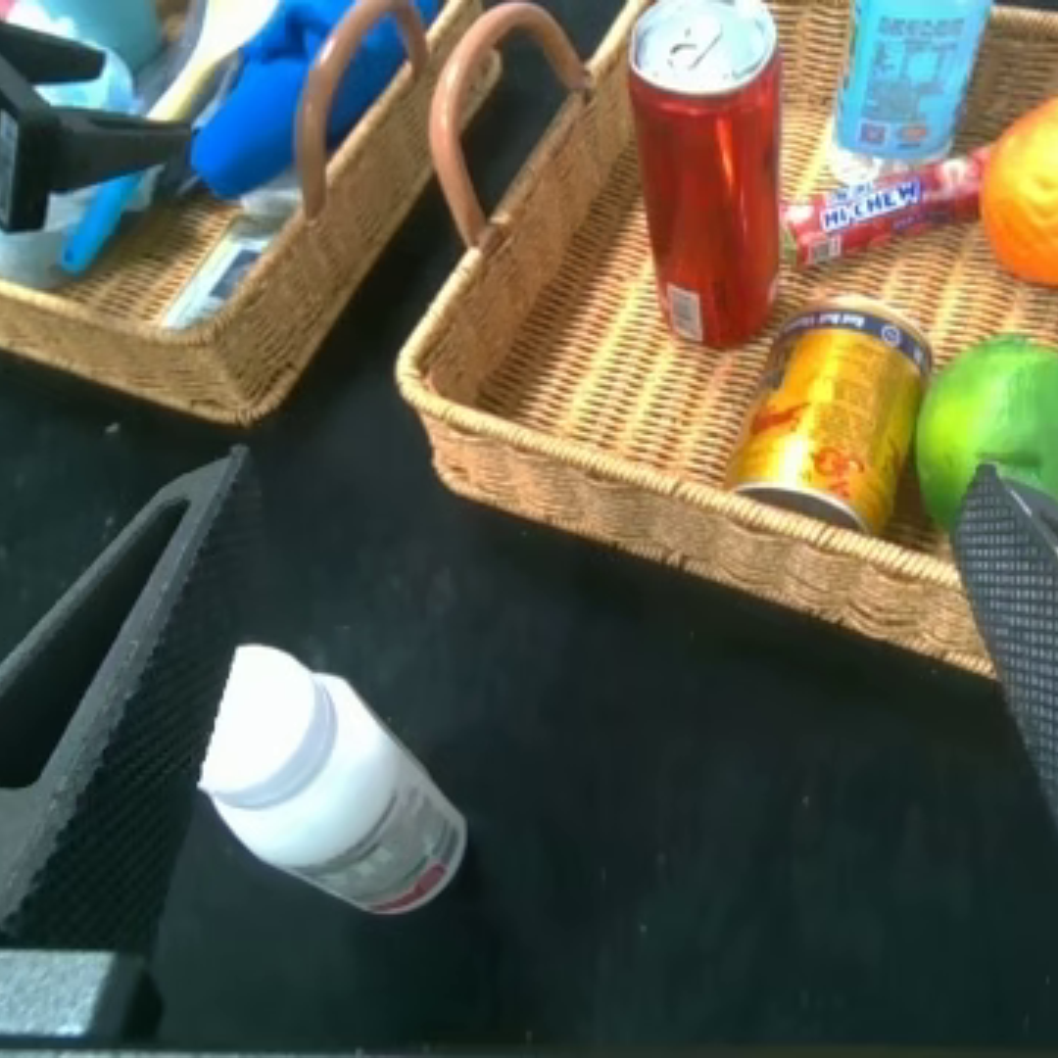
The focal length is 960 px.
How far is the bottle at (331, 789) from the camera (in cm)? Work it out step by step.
Real span ≈ 5.3 cm
Edges: (290, 873), (372, 710)
Apparent span = sqrt((372 - 290)^2 + (873 - 710)^2) = 182 px
Distance = focal length * real span / apparent span = 960 * 5.3 / 182 = 28.0 cm
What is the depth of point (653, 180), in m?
0.376
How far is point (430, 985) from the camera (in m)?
0.344
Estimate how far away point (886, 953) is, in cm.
32.5
